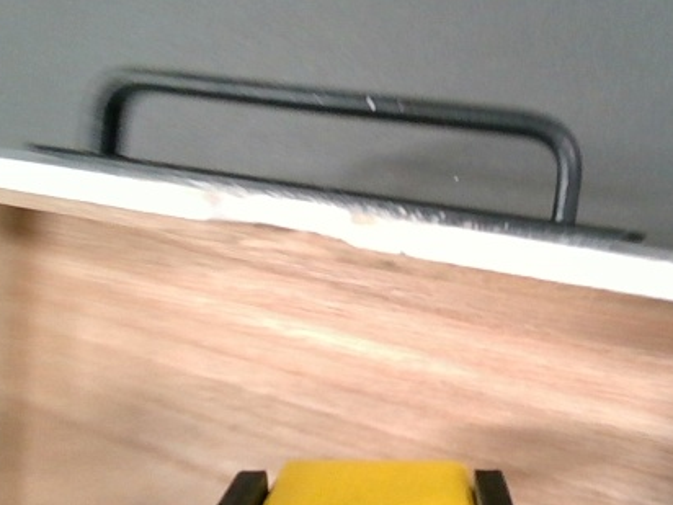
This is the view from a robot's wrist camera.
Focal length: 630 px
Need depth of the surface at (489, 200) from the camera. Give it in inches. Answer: The camera sees the surface at (489, 200) at a depth of 12.9 inches.
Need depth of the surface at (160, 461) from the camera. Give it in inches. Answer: The camera sees the surface at (160, 461) at a depth of 10.2 inches.
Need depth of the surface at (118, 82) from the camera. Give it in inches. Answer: The camera sees the surface at (118, 82) at a depth of 8.6 inches.
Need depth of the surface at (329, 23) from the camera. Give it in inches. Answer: The camera sees the surface at (329, 23) at a depth of 13.4 inches.
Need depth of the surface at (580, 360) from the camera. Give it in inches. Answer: The camera sees the surface at (580, 360) at a depth of 8.2 inches.
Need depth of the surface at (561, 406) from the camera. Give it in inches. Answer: The camera sees the surface at (561, 406) at a depth of 8.4 inches.
